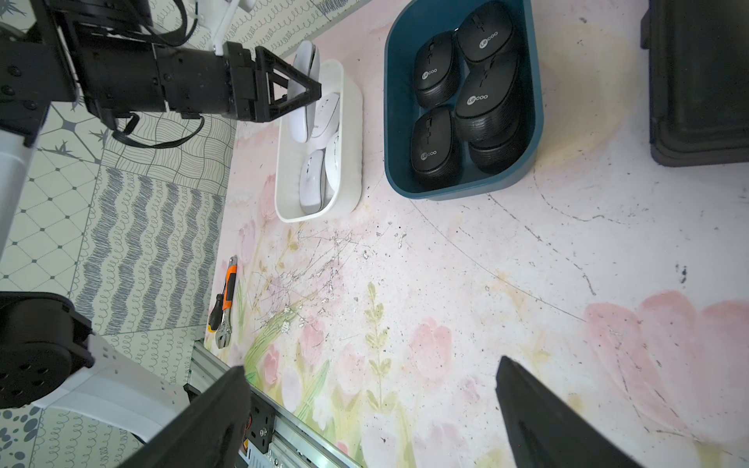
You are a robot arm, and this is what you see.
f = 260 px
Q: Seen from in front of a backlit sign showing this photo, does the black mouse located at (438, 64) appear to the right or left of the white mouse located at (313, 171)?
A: Right
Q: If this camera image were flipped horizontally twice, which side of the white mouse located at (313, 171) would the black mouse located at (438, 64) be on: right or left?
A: Right
